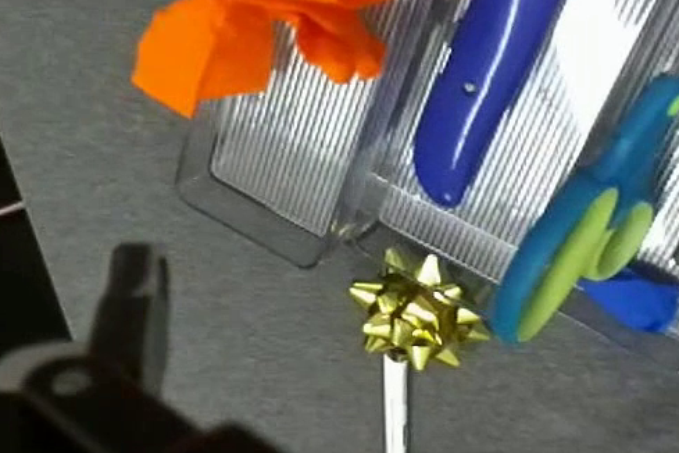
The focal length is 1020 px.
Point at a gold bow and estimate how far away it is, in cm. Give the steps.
Pixel: (415, 313)
Edge pixels: (378, 275), (454, 367)
Apparent size = √((454 − 378)² + (367 − 275)²) = 119 px
Physical size ≈ 6.1 cm
Distance = focal length × physical size / apparent size = 1020 × 6.1 / 119 = 52.3 cm
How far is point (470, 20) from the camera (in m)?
0.392
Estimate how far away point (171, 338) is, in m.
0.619
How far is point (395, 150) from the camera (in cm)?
43.6
